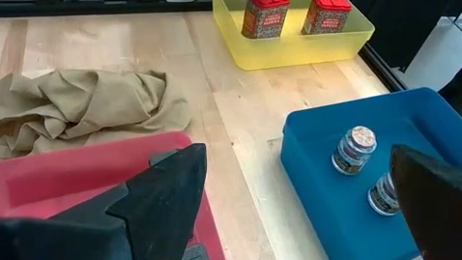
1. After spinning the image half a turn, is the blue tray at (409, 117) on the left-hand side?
yes
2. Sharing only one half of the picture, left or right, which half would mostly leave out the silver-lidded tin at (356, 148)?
left
